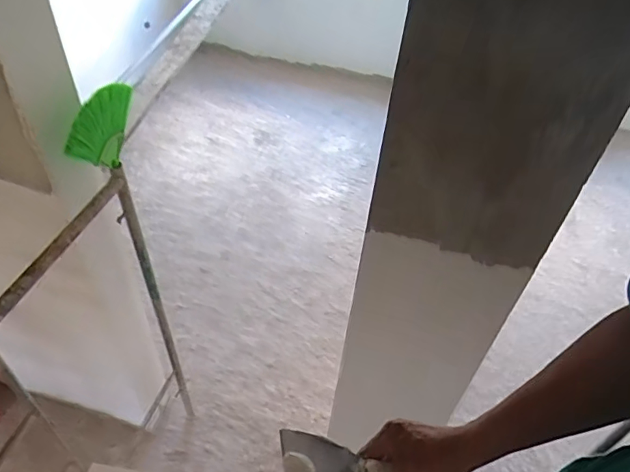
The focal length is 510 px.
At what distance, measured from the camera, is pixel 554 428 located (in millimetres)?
485

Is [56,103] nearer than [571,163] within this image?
No

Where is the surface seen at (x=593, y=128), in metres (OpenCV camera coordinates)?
(0.501, -0.194, 0.911)

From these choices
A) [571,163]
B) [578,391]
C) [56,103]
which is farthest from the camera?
[56,103]

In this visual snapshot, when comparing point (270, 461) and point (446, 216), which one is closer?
point (446, 216)

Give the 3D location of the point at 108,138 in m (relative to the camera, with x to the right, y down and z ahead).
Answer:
(-0.630, -0.297, 1.545)

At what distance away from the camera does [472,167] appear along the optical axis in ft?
3.371

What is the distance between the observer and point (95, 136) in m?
1.483

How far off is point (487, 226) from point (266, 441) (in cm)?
205.4

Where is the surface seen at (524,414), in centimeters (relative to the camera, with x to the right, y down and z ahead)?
(20.2, 17.3, 49.0)

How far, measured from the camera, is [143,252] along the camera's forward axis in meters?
1.884

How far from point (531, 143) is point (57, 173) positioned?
1.315 m

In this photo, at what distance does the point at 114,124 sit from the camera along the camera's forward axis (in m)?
1.543

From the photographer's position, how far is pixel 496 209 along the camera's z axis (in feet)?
3.540

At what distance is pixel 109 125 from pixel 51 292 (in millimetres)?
865

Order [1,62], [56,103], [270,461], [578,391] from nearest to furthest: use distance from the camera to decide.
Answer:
1. [578,391]
2. [1,62]
3. [56,103]
4. [270,461]

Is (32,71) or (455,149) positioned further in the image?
(32,71)

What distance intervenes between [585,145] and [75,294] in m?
1.890

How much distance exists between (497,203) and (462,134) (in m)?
0.193

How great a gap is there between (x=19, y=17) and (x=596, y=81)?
1325 millimetres

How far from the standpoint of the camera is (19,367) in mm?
2432

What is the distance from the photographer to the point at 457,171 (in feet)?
3.429

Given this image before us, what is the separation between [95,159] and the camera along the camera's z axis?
1.528 m
